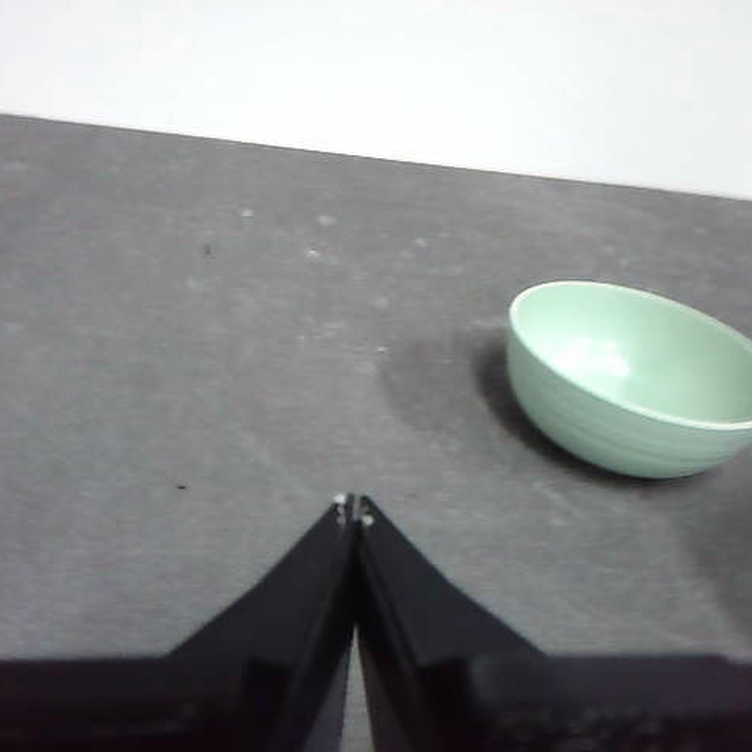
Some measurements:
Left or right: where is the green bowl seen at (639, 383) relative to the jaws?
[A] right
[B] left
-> [A]
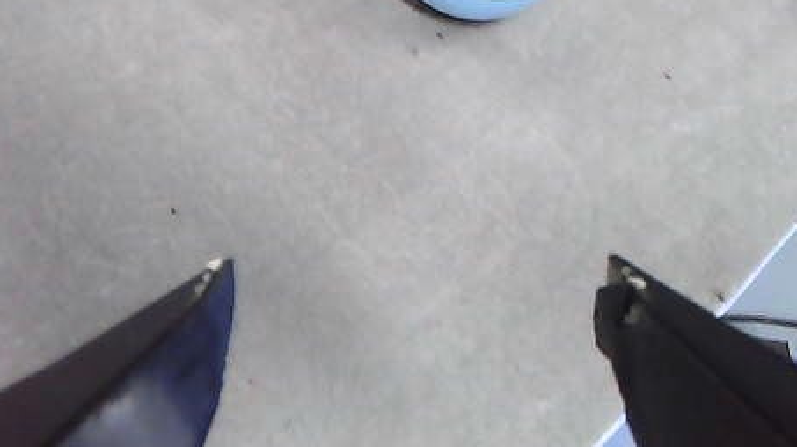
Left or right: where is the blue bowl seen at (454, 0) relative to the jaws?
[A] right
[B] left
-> [A]
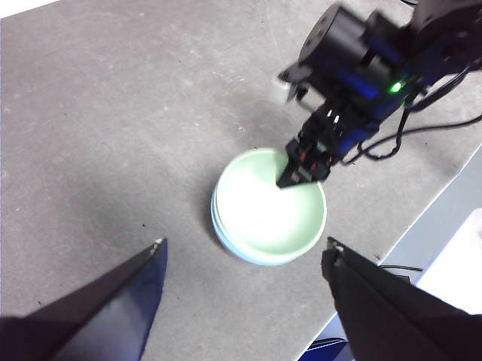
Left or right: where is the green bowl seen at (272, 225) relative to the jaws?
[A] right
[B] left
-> [A]
